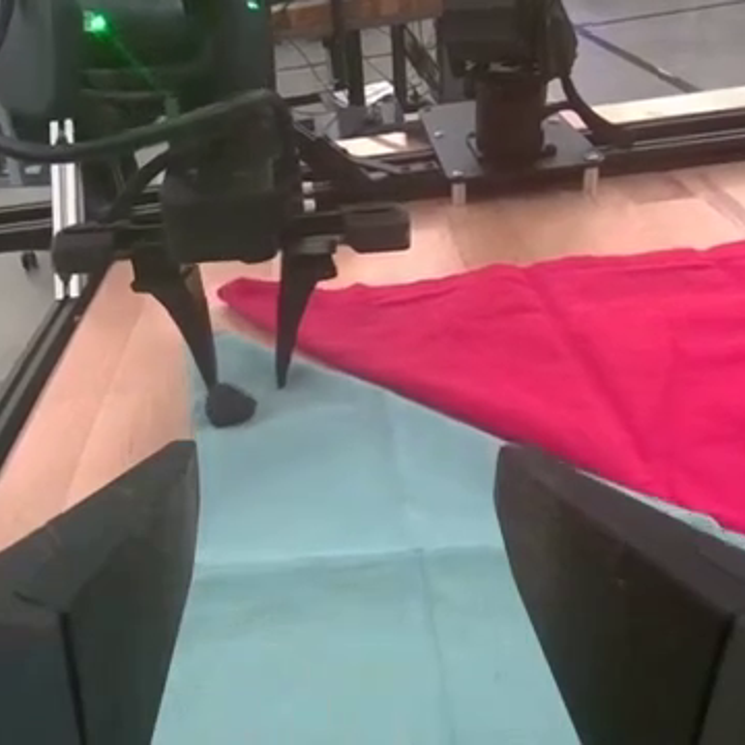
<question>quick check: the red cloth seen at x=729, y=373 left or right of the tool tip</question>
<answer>Right.</answer>
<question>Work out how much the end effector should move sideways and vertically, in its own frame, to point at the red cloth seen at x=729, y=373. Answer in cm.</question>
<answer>Right: 21.1 centimetres; down: 6.5 centimetres.</answer>
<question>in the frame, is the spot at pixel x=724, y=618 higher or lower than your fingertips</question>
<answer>Lower.</answer>
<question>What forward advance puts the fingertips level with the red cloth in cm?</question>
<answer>22.1 centimetres.</answer>
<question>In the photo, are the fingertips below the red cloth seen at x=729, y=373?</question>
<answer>Yes.</answer>
